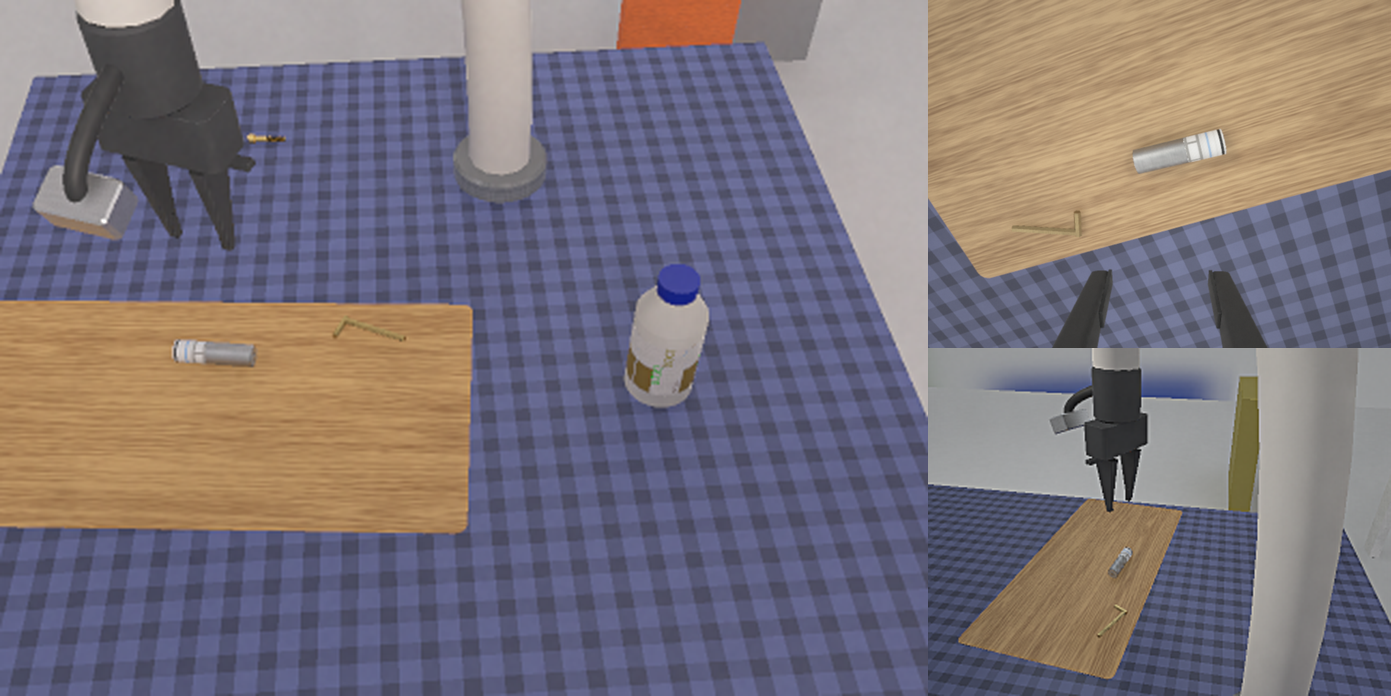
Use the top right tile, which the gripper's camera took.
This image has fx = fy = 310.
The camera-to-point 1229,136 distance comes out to 9.1 inches.
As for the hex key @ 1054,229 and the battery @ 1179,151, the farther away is the hex key.
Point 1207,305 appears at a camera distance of 11.5 inches.
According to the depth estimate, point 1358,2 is 7.7 inches from the camera.
